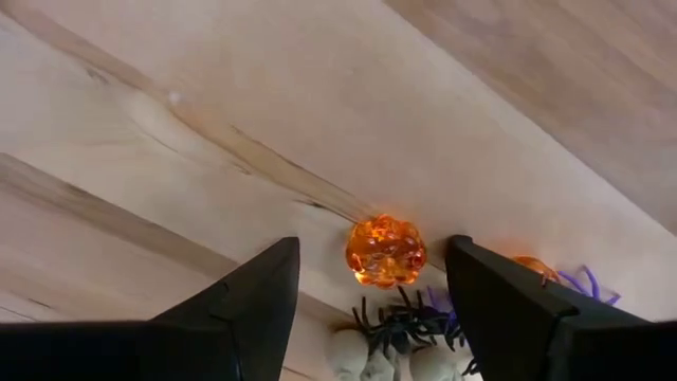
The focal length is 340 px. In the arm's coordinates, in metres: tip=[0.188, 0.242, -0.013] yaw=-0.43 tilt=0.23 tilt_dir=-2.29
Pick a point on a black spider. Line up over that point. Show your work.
Black spider: pixel (394, 318)
Where the gripper would land: (378, 248)
Error right in the picture ≈ 0.007 m
Error up in the picture ≈ -0.027 m
Picture right, in the arm's axes = (cos(yaw), sin(yaw)) = (cos(-0.43), sin(-0.43)) = (0.909, -0.417)
Picture up, in the arm's axes = (-sin(yaw), cos(yaw)) = (0.417, 0.909)
Move = error right · picture right + error up · picture up = 0.007 · (0.909, -0.417) + (-0.027) · (0.417, 0.909) = (-0.005, -0.027) m
Goal = tip + move = (0.188, 0.242) + (-0.005, -0.027) = (0.183, 0.215) m
Distance to move = √((-0.005)² + (-0.027)²) = 0.027 m
Lined up already (within 0.02 m)? 0.027 ≥ 0.02, so no
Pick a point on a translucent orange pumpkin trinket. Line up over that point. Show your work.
Translucent orange pumpkin trinket: pixel (386, 251)
Where the gripper would land: (378, 248)
Error right in the picture ≈ 0.002 m
Error up in the picture ≈ 0.007 m
Picture right, in the arm's axes = (cos(yaw), sin(yaw)) = (cos(-0.43), sin(-0.43)) = (0.909, -0.417)
Picture up, in the arm's axes = (-sin(yaw), cos(yaw)) = (0.417, 0.909)
Move = error right · picture right + error up · picture up = 0.002 · (0.909, -0.417) + 0.007 · (0.417, 0.909) = (0.005, 0.006) m
Goal = tip + move = (0.188, 0.242) + (0.005, 0.006) = (0.193, 0.248) m
Distance to move = √(0.005² + 0.006²) = 0.008 m
Lined up already (within 0.02 m)? 0.008 < 0.02, so yes
